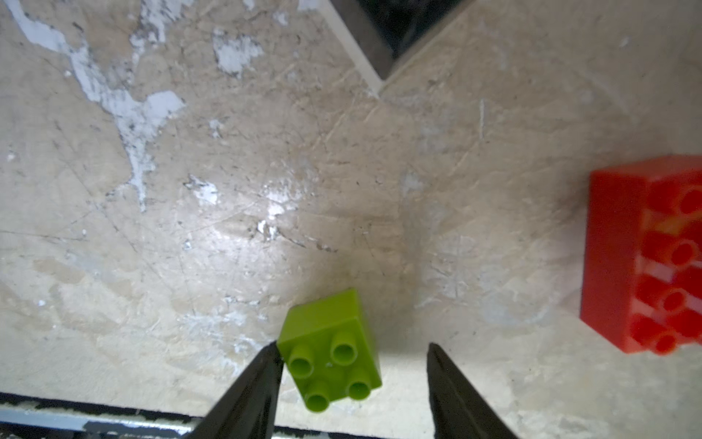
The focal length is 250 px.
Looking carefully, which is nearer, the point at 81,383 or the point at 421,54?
the point at 421,54

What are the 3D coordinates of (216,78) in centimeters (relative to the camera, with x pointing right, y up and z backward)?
(-4.5, 4.5, -8.5)

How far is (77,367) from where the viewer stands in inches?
4.53

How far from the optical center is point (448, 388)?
0.239 feet

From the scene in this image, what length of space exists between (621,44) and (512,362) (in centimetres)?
12.4

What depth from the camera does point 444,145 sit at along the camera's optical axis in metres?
0.09

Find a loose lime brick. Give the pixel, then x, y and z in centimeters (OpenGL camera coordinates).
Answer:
(330, 349), at (-0.6, -4.2, -8.5)

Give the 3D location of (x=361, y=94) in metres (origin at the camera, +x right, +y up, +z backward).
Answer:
(0.004, 0.041, -0.086)

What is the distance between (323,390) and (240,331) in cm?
4.6

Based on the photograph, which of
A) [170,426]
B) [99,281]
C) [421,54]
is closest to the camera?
[421,54]

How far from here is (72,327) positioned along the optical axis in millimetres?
110

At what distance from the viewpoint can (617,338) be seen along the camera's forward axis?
0.10 metres

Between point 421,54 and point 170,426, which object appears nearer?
point 421,54

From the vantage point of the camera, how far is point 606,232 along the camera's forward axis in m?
0.09

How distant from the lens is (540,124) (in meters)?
0.09

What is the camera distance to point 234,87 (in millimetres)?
85

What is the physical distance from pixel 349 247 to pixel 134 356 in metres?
0.11

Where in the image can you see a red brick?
(645,254)

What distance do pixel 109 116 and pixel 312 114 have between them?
7.2cm
